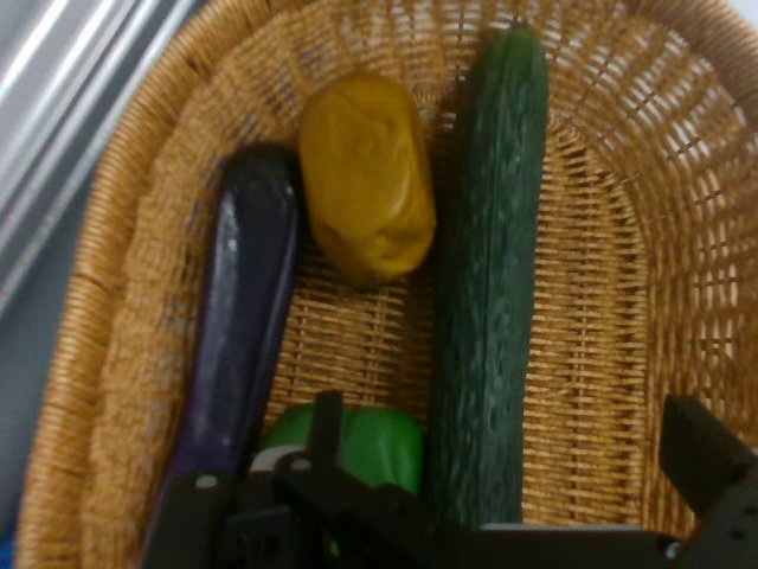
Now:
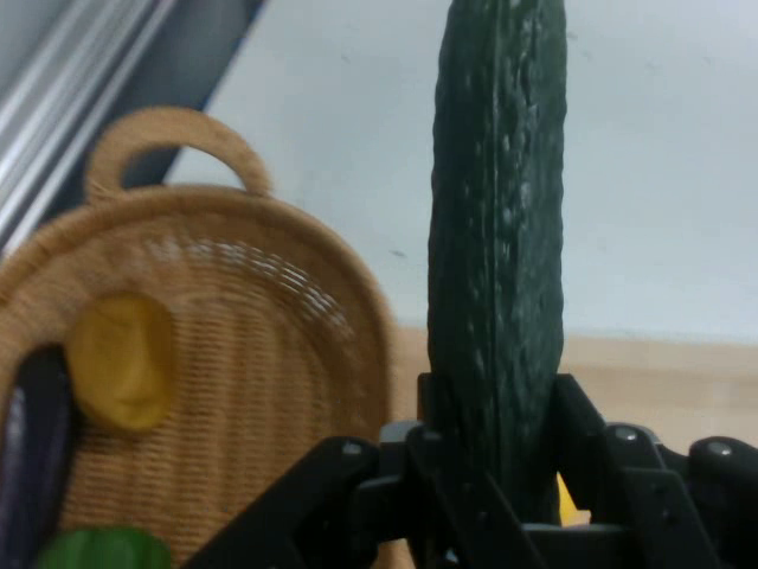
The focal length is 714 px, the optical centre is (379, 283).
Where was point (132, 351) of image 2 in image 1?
[397, 160]
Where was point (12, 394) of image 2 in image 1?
[217, 206]
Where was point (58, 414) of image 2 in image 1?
[283, 241]
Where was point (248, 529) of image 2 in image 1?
on the gripper
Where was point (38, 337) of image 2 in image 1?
[238, 132]
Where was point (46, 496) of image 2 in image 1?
[265, 353]
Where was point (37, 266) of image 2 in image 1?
[253, 21]
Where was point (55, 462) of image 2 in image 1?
[276, 308]
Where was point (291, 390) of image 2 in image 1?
[585, 243]
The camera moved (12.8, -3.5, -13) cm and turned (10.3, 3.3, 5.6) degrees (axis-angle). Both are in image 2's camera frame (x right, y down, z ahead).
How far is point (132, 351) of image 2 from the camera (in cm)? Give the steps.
Same point in image 1: (397, 160)
Lens distortion: small
With the camera's turn undone = (397, 160) rotated by (-10.3, -3.3, -5.6) degrees = (350, 290)
Disparity in x = 350 - 132 = 218 px
Pixels from centre = 350 - 379 = -29 px
Depth = (focal length × move right - pixels from centre × move ahead) / disparity = (714 × 12.8 - (-29) × (-13)) / 218 = (9139.2 - 377) / 218 = 8762.2 / 218 = 40.2 cm
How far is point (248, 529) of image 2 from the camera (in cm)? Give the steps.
Same point in image 1: it moves with the camera, so can't triangulate
Depth ≈ 10.6 cm
